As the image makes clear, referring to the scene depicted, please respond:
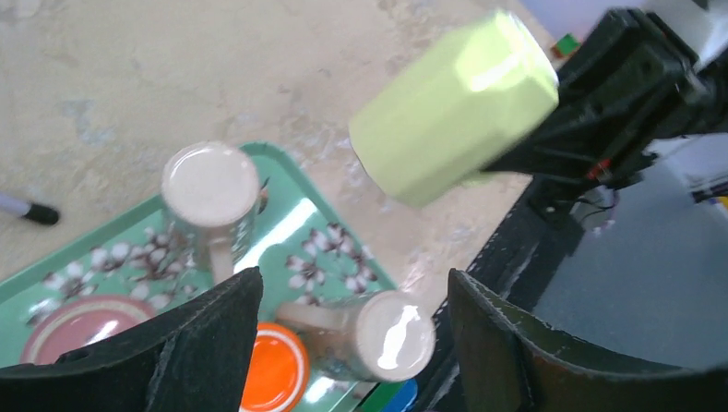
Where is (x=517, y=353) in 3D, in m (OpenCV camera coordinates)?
(0.031, 0.029, 0.077)

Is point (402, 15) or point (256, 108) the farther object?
point (402, 15)

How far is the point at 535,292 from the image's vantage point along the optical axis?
1.857 ft

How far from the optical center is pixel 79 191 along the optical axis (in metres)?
0.408

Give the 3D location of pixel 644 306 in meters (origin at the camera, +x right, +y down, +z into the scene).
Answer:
(0.467, 0.167, 0.637)

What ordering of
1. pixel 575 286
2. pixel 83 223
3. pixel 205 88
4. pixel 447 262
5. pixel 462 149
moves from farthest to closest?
pixel 575 286 → pixel 447 262 → pixel 205 88 → pixel 83 223 → pixel 462 149

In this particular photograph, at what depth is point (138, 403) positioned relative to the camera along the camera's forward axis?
0.229 feet

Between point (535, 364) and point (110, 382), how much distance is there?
70mm

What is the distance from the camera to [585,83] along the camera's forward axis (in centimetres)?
26.0

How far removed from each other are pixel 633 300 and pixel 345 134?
54.0 centimetres

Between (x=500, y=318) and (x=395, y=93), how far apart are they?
169 mm

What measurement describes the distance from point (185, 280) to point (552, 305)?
1.613 feet

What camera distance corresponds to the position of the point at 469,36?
0.702 feet

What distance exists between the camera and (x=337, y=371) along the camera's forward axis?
0.375 meters

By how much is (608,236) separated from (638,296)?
10.9 cm

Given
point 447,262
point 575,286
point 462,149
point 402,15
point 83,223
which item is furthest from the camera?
point 402,15

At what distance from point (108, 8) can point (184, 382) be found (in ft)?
1.793

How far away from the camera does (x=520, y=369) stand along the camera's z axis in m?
0.075

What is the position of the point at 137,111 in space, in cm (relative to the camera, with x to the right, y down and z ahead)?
(-25.6, -10.6, 45.3)

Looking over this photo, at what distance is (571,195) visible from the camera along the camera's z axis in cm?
63.5

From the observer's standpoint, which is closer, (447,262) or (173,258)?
(173,258)

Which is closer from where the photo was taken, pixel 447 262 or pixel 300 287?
pixel 300 287

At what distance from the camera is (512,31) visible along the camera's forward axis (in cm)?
20.8
